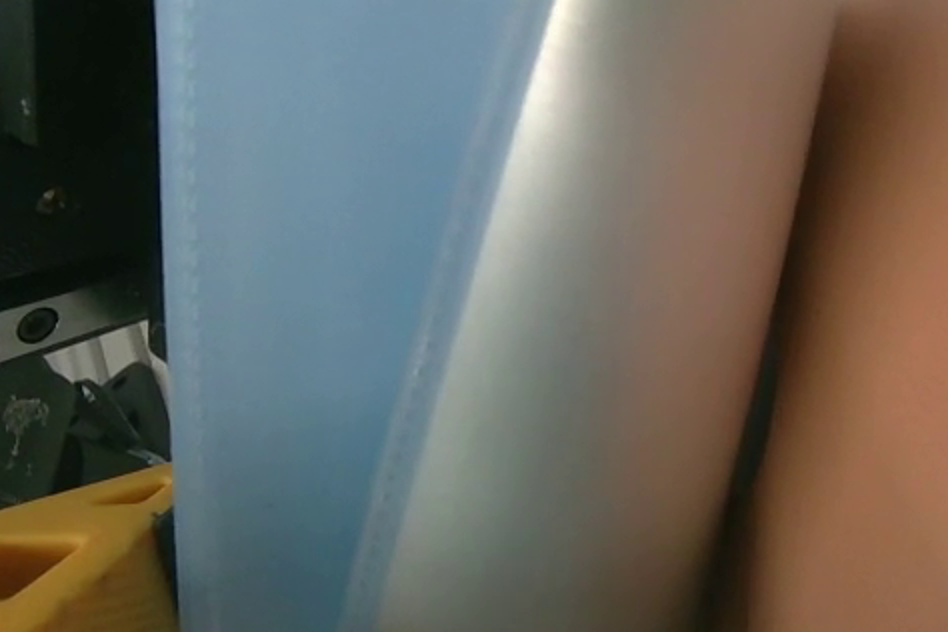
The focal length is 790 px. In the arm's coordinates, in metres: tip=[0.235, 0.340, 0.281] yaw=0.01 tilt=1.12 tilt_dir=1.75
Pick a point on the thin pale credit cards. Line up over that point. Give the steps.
Thin pale credit cards: at (609, 307)
Where the gripper would land: (594, 493)
Offset right in the image: about 0.014 m
Offset up in the image: about 0.002 m
Image right, in the arm's axes = (cos(yaw), sin(yaw)) = (cos(0.01), sin(0.01)) = (1.000, 0.010)
Image up, in the arm's axes = (-sin(yaw), cos(yaw)) = (-0.010, 1.000)
Move = offset right * image right + offset up * image up = 0.014 * (1.000, 0.010) + 0.002 * (-0.010, 1.000) = (0.014, 0.002) m
Goal = tip + move = (0.235, 0.340) + (0.014, 0.002) = (0.249, 0.342) m
Distance to move = sqrt(0.014^2 + 0.002^2) = 0.014 m
Lined up before the move (within 0.02 m)? 0.014 < 0.02, so yes
